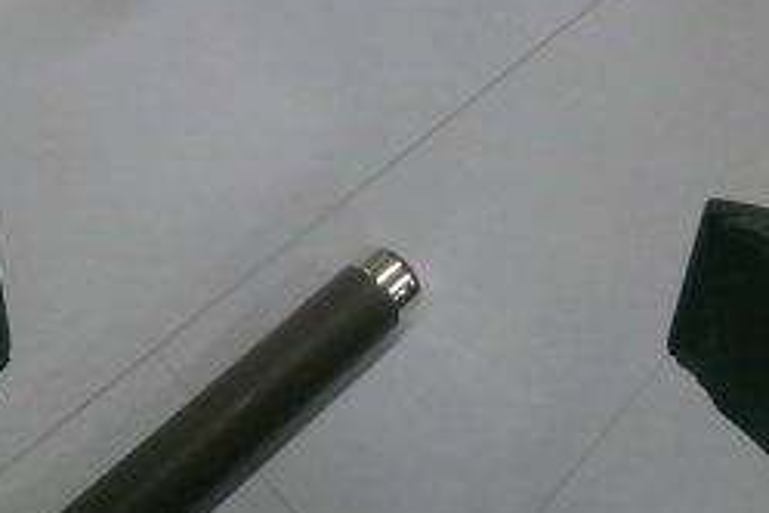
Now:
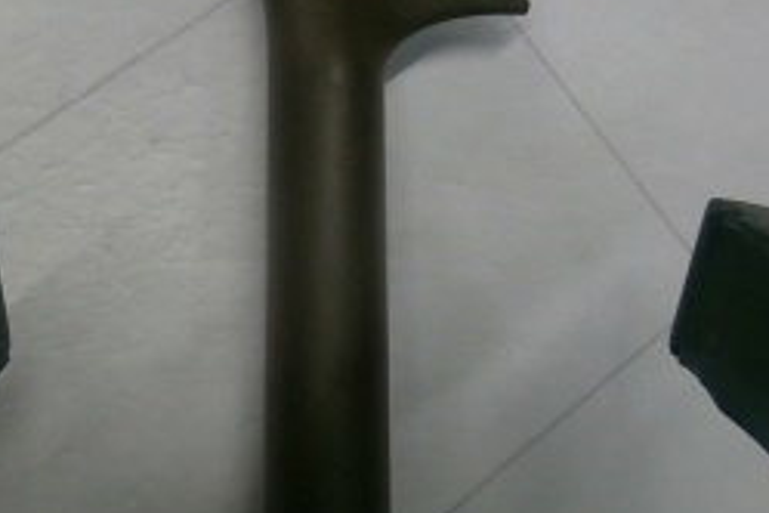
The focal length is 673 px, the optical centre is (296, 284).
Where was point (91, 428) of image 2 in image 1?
out of view
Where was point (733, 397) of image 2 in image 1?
on the gripper
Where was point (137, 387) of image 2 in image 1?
out of view
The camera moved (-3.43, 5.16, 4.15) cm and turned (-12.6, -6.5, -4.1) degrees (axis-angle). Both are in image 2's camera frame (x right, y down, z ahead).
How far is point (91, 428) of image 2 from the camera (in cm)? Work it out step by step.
In image 1: out of view, so can't triangulate
Depth ≈ 10.9 cm
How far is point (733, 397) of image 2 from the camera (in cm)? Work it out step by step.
In image 1: it moves with the camera, so can't triangulate
Depth ≈ 7.8 cm
